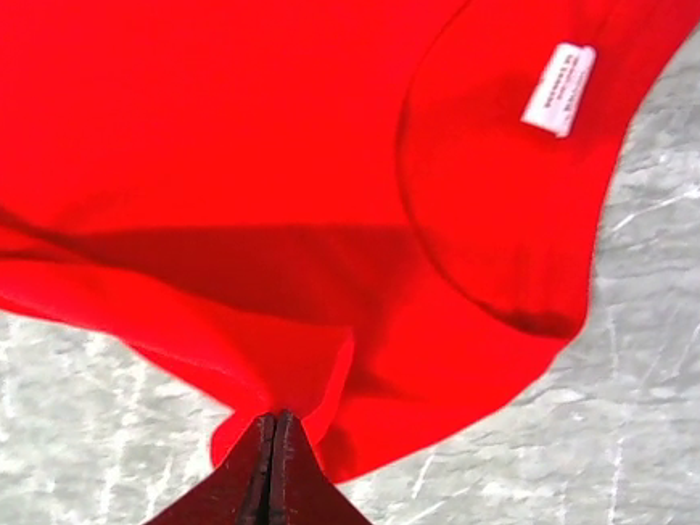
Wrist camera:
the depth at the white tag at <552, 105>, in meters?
0.208 meters.
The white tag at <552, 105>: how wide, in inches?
0.6 inches.
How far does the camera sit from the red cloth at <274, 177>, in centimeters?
24.4 centimeters.
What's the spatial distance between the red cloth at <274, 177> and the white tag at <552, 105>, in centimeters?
10.1 centimeters.
